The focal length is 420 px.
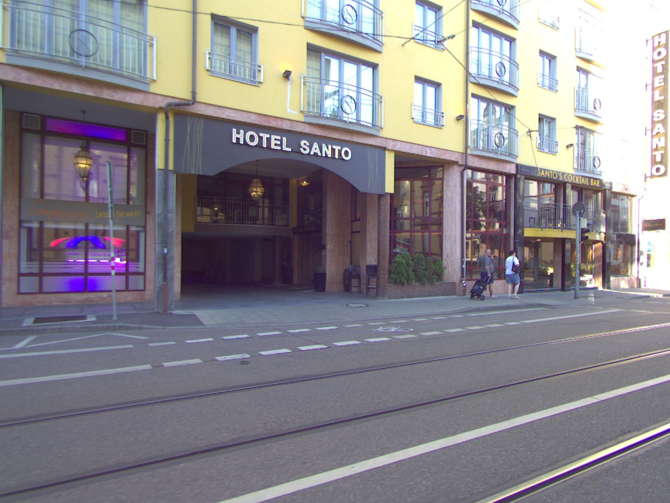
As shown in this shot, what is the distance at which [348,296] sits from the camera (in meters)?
15.5

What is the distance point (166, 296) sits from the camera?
35.2 ft

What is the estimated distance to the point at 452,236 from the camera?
15.9 metres

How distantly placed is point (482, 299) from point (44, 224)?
13.9 metres

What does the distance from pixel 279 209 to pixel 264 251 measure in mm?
4426

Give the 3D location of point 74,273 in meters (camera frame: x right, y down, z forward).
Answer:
(-7.45, 0.62, 12.18)

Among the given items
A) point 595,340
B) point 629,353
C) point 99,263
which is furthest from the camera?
point 99,263

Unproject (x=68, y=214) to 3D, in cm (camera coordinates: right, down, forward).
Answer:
(-757, -102, 1212)

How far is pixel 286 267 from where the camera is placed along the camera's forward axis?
19961 mm

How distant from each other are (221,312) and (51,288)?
192 inches

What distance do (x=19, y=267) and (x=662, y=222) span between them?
31.3m

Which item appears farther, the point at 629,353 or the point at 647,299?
the point at 647,299

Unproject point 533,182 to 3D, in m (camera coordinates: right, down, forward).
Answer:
(9.08, -3.03, 18.82)

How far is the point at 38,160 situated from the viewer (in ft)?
38.7

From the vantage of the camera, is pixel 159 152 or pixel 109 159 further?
pixel 109 159

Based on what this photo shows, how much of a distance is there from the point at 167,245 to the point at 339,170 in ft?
18.4

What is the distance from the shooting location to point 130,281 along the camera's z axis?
42.3ft

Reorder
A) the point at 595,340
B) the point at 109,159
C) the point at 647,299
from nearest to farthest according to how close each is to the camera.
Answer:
1. the point at 595,340
2. the point at 109,159
3. the point at 647,299

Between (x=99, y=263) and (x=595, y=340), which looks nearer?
(x=595, y=340)

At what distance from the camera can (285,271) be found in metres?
20.2

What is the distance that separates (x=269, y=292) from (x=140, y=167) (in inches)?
280

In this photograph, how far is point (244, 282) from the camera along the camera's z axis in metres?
23.7

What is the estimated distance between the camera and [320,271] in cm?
1718
